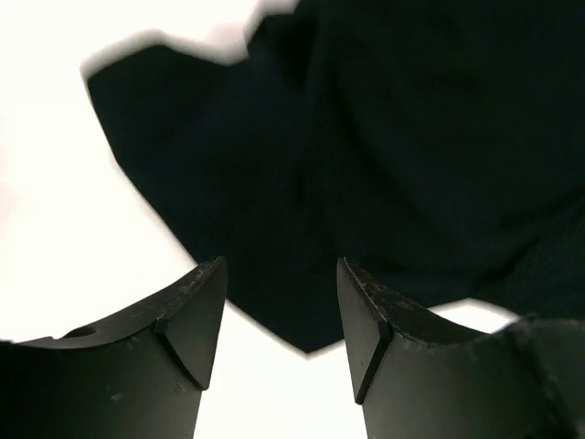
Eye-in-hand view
**Question:** Along the approach vector, what's the offset from the TCP to the black cloth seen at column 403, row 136? In cm, please. Reply in plain English.
**Answer:** Roughly 16.0 cm ahead of the tips.

**Question:** Is the tool tip left of the black cloth?
**Answer:** Yes.

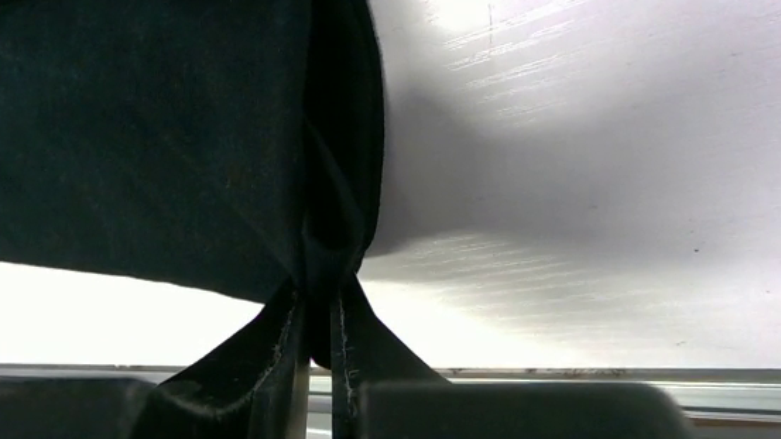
**Question:** Along the approach vector, what's the offset from the TCP to the black cloth seen at column 134, row 64? In cm, please. Reply in plain English.
**Answer:** Roughly 4.5 cm ahead of the tips.

**Question:** Is the tool tip left of the black cloth seen at column 134, row 64?
**Answer:** No.

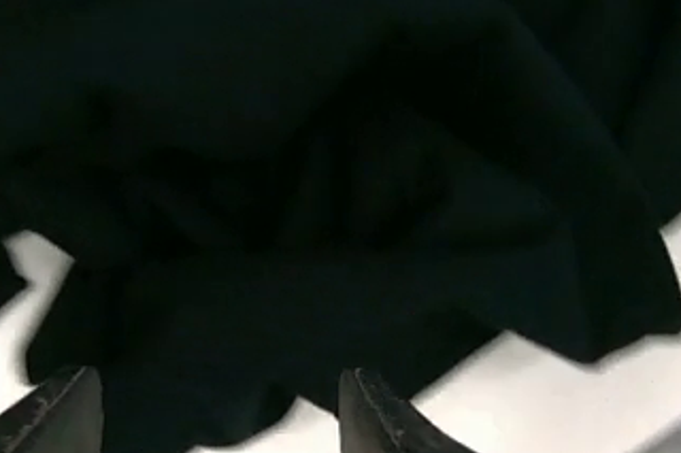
**Question:** Along the approach vector, what's the offset from the TCP to the black cloth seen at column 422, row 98? In cm, please. Reply in plain English.
**Answer:** Roughly 15.8 cm ahead of the tips.

**Question:** Is the tool tip left of the black cloth?
**Answer:** Yes.

